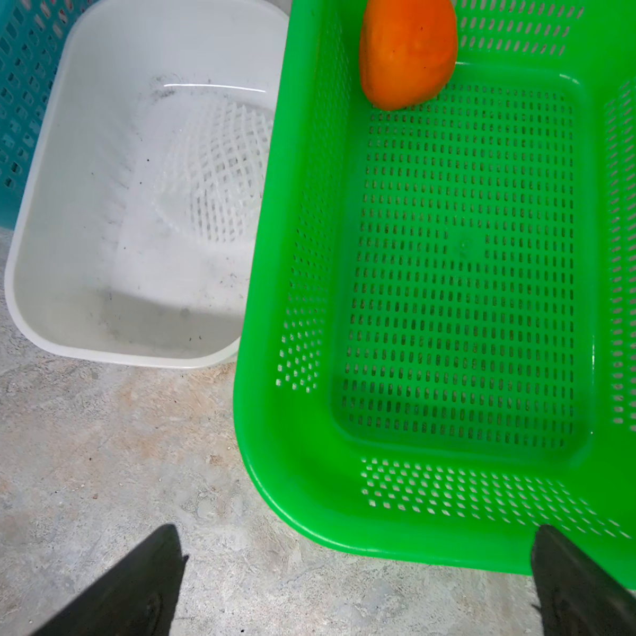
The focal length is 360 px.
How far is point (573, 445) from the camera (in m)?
0.256
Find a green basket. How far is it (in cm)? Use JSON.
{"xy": [520, 354], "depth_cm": 26.6}
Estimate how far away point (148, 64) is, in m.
0.283
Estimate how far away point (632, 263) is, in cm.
24.6
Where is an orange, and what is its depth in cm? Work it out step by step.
Position in the image: (411, 34)
Edge pixels: (359, 55), (456, 55)
Size in pixels = 456 - 359 = 97 px
Physical size: about 6.9 cm
Distance = focal length * physical size / size in pixels = 360 * 6.9 / 97 = 25.6 cm
